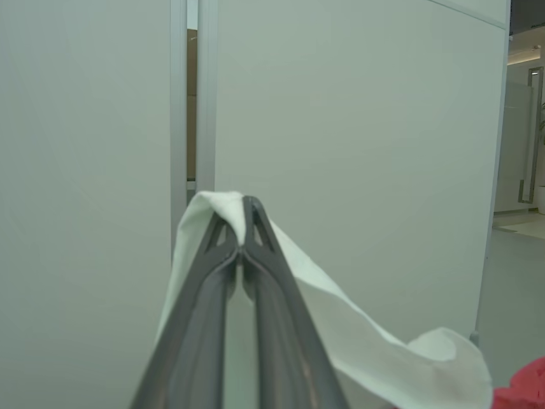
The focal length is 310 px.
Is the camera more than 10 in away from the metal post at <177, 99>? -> Yes.
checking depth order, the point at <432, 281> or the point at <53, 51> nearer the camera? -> The point at <53, 51>.
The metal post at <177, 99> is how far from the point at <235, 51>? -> 6.1 in.
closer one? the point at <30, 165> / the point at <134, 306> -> The point at <30, 165>.
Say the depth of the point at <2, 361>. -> 18.4 in.
